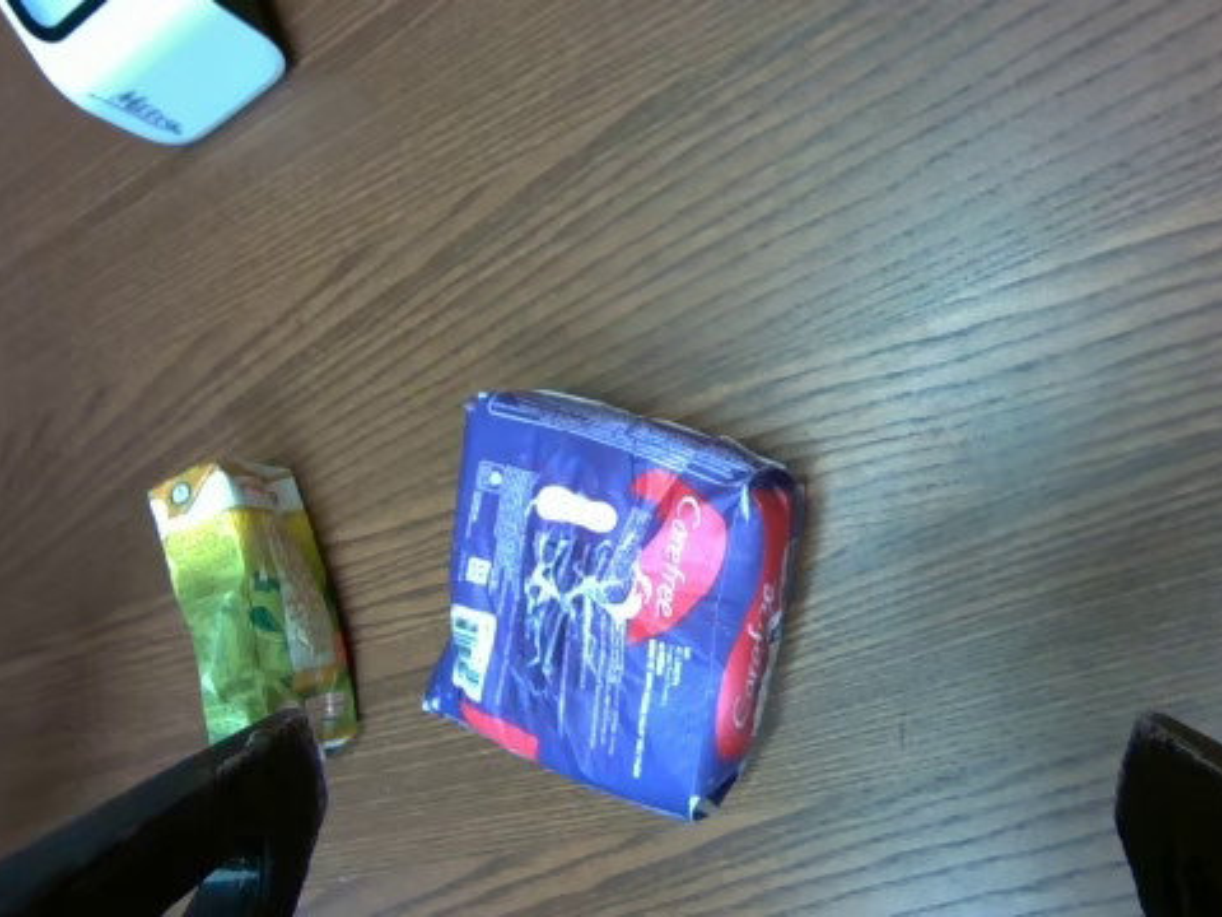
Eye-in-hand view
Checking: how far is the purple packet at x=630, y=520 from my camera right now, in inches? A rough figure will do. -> roughly 11 in
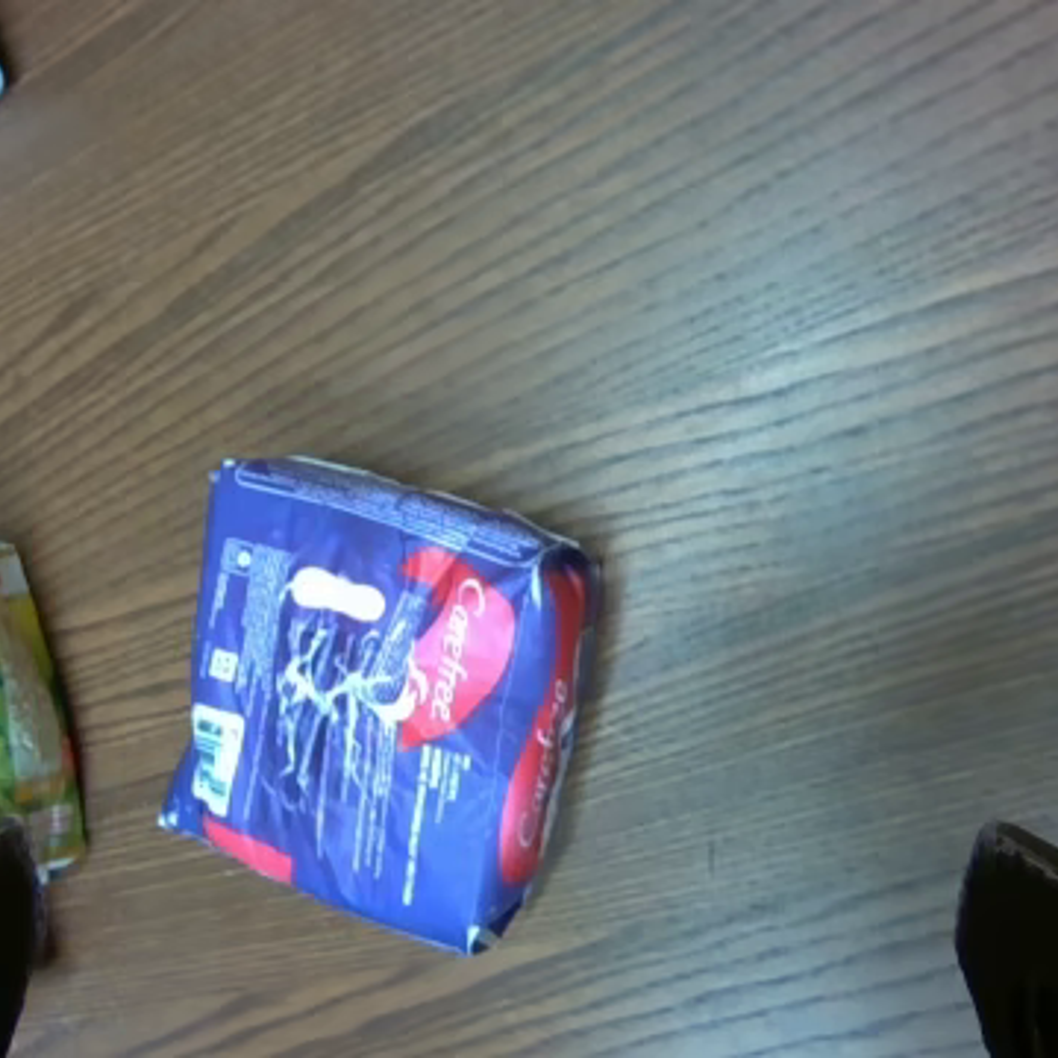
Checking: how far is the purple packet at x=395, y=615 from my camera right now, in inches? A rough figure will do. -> roughly 11 in
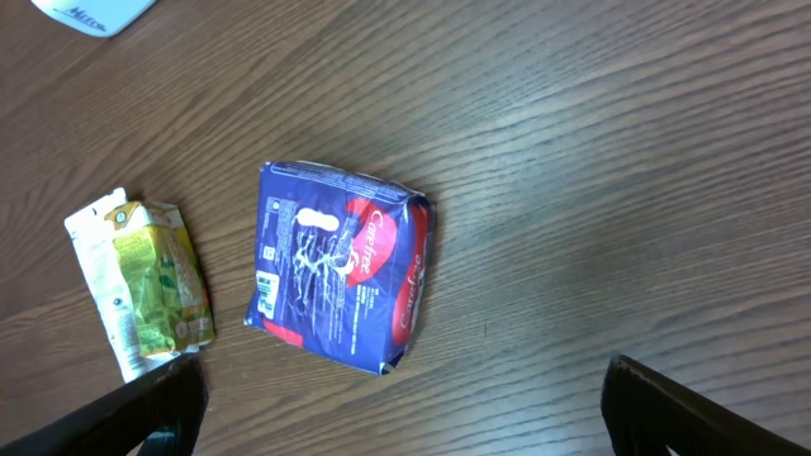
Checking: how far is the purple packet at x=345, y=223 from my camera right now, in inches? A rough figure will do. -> roughly 10 in
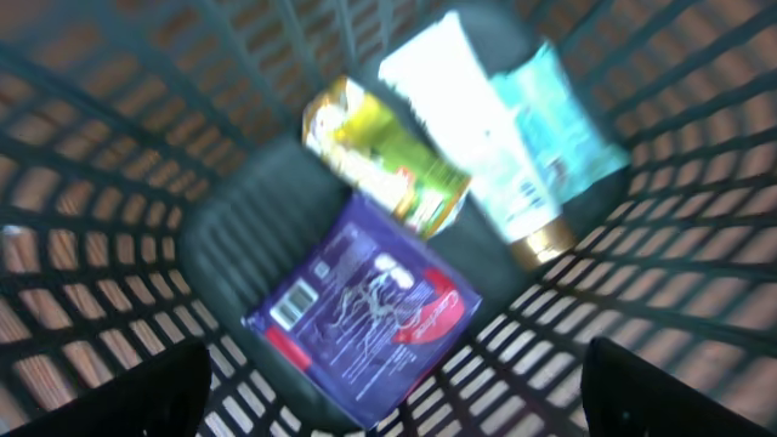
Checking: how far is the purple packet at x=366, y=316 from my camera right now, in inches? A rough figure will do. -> roughly 11 in
